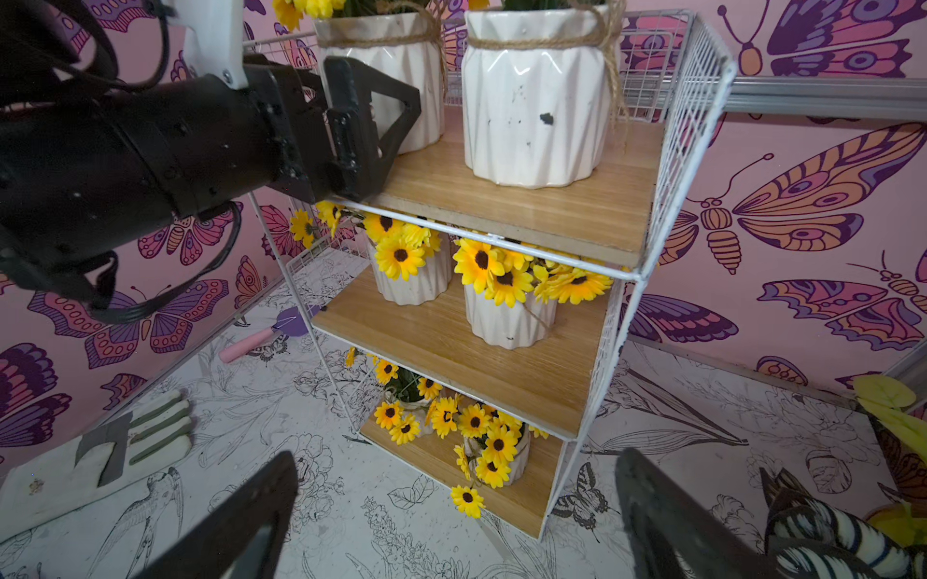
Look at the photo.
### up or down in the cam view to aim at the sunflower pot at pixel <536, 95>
Up.

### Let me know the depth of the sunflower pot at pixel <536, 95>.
Approximately 16.6 cm.

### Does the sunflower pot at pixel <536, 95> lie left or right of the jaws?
Right.

